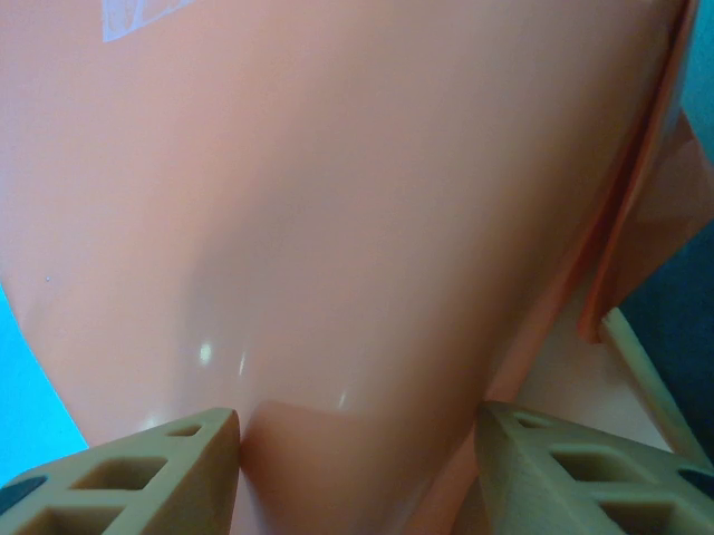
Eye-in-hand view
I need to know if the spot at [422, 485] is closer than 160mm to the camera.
Yes

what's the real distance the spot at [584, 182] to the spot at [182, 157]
97mm

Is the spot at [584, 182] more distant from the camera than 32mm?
Yes

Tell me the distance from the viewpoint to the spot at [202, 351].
104mm

